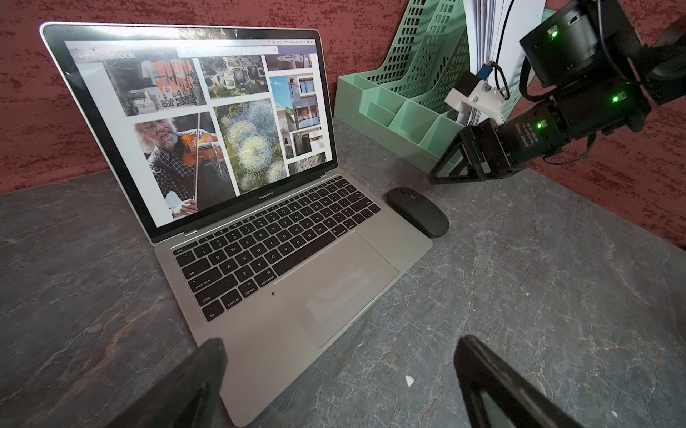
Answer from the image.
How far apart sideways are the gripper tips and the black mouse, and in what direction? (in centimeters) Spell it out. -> Right thirteen centimetres.
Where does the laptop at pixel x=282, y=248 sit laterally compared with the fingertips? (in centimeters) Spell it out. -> Left eight centimetres.
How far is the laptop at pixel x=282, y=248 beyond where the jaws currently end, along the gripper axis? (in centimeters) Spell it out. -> Twenty centimetres.
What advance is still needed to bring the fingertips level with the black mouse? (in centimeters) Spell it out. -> Thirty centimetres.
